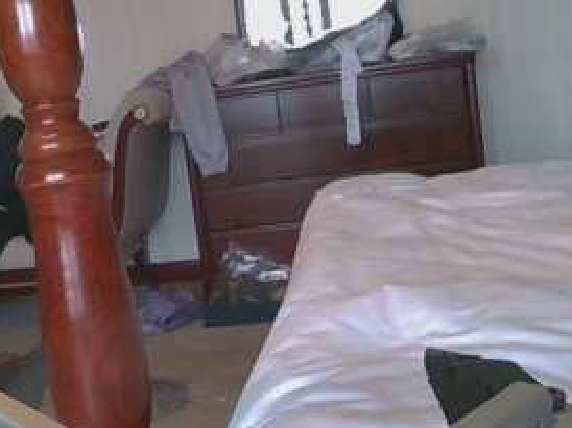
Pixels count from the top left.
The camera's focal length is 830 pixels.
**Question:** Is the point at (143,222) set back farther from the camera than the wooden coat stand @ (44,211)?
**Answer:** Yep.

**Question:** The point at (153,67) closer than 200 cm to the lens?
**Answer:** Nope.

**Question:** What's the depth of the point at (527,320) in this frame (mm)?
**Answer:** 785 mm.

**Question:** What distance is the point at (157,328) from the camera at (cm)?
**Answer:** 310.8 cm.

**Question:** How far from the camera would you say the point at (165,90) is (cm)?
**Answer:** 326.5 cm.

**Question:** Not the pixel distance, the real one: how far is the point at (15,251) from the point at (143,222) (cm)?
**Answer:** 54.7 cm.

